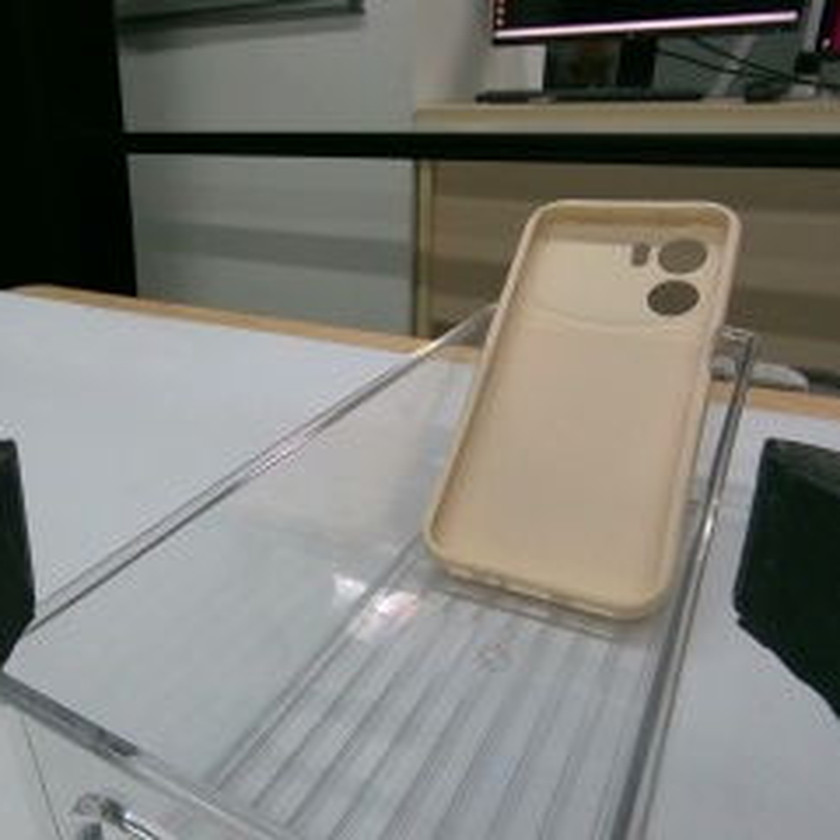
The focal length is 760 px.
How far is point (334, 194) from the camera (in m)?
1.61
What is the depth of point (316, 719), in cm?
19.9
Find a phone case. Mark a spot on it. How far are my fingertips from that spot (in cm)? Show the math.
Where the fingertips would meet: at (376, 463), depth ≈ 11.2 cm
Phone case: at (561, 484), depth ≈ 25.9 cm
Ahead = object depth − fingertip depth = 25.9 − 11.2 = 14.7 cm
Right of the fingertips ≈ 7.5 cm
Down from the fingertips ≈ 1.6 cm
Distance = √(ahead² + right² + down²) = √(14.7² + 7.5² + 1.6²) = 16.6 cm
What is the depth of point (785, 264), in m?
1.25
